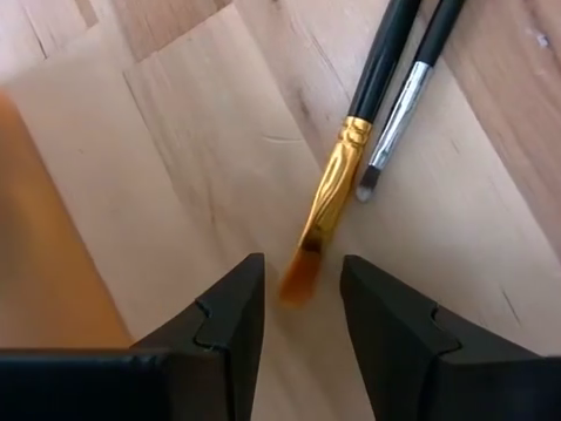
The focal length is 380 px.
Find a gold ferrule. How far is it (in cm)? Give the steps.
Location: (336, 184)
Opposite edges: (312, 250), (360, 118)
Size in pixels = sqrt((360 - 312)^2 + (250 - 118)^2) = 140 px
Actual size ≈ 3.9 cm
Depth = focal length * actual size / size in pixels = 380 * 3.9 / 140 = 10.6 cm
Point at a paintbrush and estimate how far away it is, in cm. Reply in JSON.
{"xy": [391, 39], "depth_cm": 10.0}
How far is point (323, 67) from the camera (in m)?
0.11
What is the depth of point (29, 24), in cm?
13.2
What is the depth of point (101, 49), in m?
0.12
